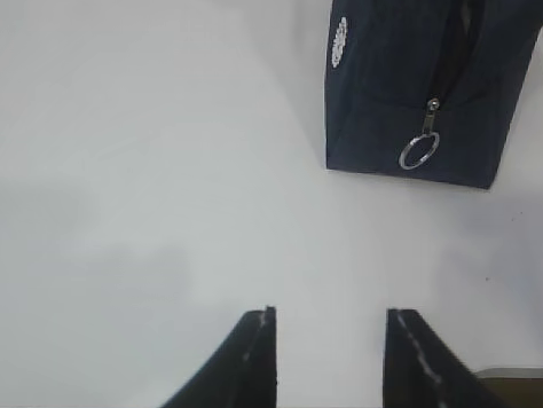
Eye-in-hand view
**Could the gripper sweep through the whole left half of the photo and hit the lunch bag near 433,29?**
no

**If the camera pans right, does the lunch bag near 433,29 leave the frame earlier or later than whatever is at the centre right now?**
later

